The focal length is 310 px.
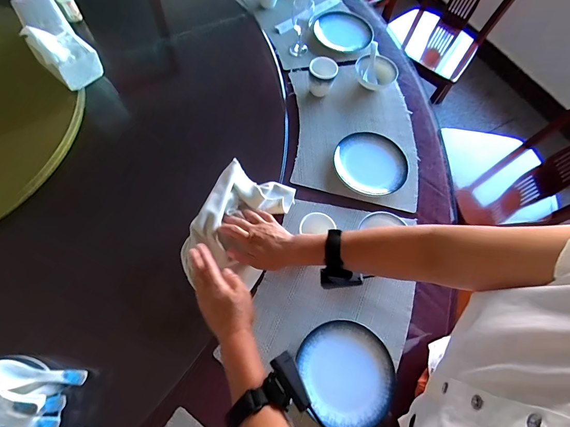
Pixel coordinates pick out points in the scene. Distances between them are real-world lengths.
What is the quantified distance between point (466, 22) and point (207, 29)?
1.59m

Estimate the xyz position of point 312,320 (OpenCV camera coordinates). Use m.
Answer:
(0.052, 0.204, 0.587)

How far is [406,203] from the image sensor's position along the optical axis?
0.72 m

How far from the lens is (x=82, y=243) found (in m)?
0.78

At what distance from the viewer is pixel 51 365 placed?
1.632 feet

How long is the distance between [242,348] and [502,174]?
155.3 cm

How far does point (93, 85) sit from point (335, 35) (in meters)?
0.72

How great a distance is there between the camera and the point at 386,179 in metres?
0.72

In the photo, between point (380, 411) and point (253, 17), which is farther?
point (253, 17)

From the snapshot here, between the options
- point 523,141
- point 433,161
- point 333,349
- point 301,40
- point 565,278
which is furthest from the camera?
point 523,141

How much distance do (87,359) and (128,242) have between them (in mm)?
291

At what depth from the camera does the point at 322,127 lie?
79.6cm

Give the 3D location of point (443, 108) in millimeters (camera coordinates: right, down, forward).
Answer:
(955, -631, 1858)

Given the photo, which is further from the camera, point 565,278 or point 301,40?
point 301,40

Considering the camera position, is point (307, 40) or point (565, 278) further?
point (307, 40)

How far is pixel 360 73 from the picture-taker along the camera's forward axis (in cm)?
82.1

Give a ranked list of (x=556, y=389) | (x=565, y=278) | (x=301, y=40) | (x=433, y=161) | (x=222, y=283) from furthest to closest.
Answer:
(x=301, y=40), (x=433, y=161), (x=222, y=283), (x=565, y=278), (x=556, y=389)

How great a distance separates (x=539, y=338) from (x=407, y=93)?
0.77 m

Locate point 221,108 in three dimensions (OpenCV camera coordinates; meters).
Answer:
(-0.184, -0.306, 0.898)

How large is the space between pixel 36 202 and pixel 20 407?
46.1 cm

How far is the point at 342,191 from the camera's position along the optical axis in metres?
0.72

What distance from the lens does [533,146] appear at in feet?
4.35

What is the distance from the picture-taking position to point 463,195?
166.3cm
